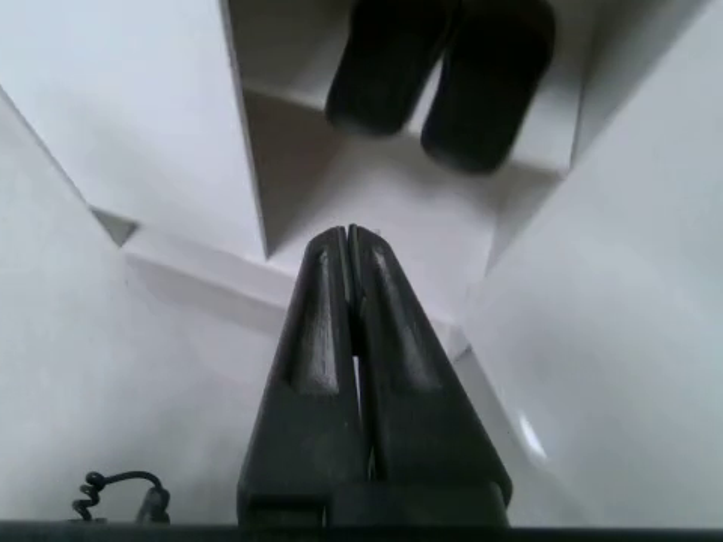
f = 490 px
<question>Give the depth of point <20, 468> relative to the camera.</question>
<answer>62.3 cm</answer>
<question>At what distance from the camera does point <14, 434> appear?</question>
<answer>63.9 cm</answer>
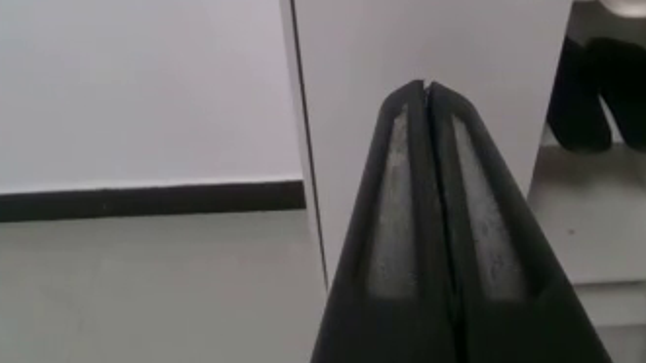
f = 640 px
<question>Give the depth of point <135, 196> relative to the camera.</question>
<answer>107.3 cm</answer>
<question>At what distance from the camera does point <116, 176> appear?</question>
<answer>105.4 cm</answer>
